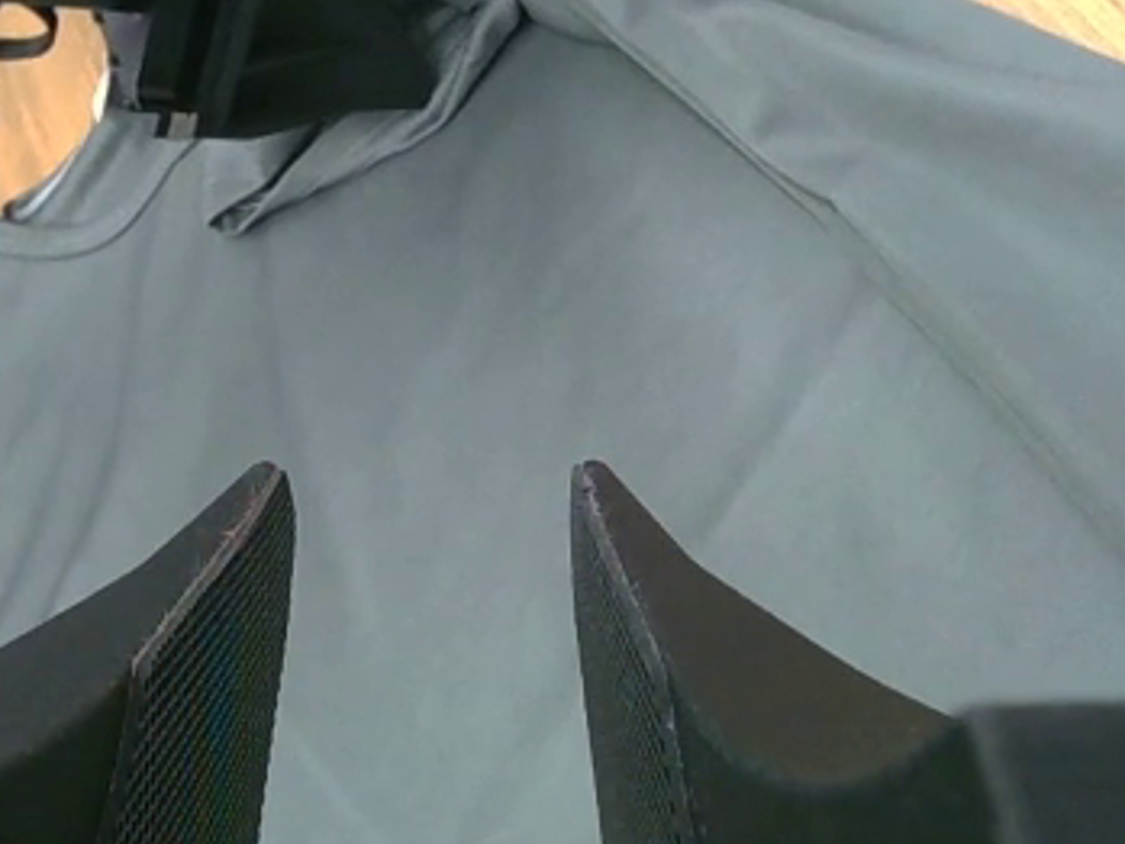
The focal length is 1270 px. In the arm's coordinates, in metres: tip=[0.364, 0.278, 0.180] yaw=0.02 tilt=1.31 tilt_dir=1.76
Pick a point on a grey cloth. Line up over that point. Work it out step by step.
Grey cloth: pixel (1042, 381)
Spot straight below the gripper: (855, 647)
Error right in the image ~ 0.047 m
Error up in the image ~ 0.051 m
Image right, in the arm's axes = (cos(yaw), sin(yaw)) = (cos(0.02), sin(0.02)) = (1.000, 0.020)
Image up, in the arm's axes = (-sin(yaw), cos(yaw)) = (-0.020, 1.000)
Move = error right * image right + error up * image up = 0.047 * (1.000, 0.020) + 0.051 * (-0.020, 1.000) = (0.046, 0.052) m
Target = tip + move = (0.364, 0.278) + (0.046, 0.052) = (0.410, 0.330) m
Length of the move = sqrt(0.046**2 + 0.052**2) = 0.069 m
Lined up already (within 0.02 m)? 0.069 >= 0.02, so no
